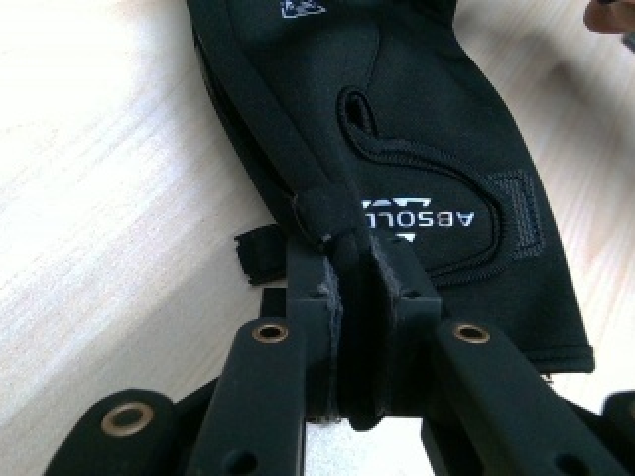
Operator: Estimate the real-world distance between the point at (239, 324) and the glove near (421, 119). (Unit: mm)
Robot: Around 73 mm.
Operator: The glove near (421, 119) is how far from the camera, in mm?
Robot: Around 117 mm.
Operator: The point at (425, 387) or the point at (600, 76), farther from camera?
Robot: The point at (600, 76).
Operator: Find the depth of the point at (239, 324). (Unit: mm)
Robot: Around 114 mm.
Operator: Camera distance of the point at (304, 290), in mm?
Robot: Around 79 mm.
